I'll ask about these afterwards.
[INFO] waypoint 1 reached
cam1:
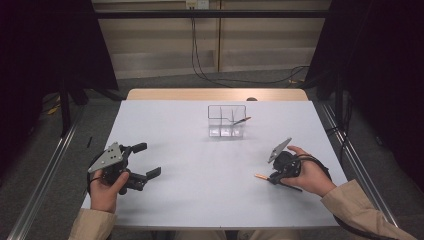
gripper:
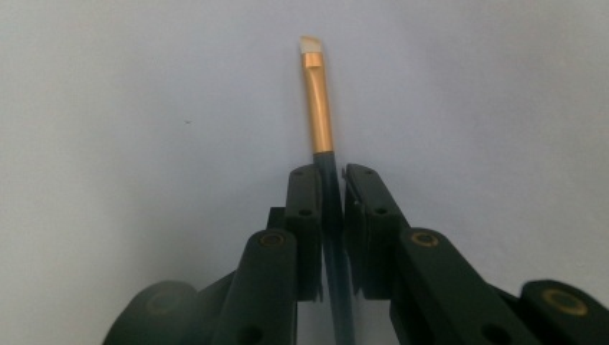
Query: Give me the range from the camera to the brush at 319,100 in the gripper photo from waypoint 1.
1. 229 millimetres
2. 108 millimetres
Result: 2
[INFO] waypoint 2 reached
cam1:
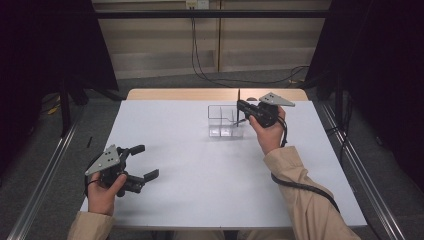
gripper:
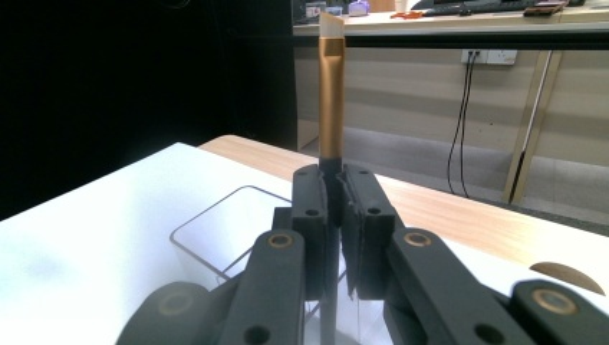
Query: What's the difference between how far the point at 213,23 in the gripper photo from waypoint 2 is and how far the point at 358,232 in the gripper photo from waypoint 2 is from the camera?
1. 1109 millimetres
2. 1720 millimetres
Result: 1
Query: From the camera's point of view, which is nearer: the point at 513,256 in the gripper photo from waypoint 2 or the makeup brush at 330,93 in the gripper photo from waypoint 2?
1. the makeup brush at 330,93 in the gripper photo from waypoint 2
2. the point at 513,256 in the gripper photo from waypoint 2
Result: 1
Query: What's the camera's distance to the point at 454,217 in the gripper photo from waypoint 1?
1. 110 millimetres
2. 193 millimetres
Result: 1
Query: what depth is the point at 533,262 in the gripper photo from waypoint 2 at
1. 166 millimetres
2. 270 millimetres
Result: 2
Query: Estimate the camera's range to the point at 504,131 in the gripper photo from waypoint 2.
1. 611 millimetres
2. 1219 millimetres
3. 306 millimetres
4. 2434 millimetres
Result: 2
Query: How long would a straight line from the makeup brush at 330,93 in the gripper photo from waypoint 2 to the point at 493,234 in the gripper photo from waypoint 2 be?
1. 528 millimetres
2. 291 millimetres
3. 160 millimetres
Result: 2
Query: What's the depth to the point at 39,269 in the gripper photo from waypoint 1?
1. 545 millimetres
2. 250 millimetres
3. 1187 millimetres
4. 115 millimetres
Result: 4
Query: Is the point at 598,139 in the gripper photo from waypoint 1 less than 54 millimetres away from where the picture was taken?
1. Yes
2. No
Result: 2
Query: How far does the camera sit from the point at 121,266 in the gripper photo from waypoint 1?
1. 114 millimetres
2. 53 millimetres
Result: 1
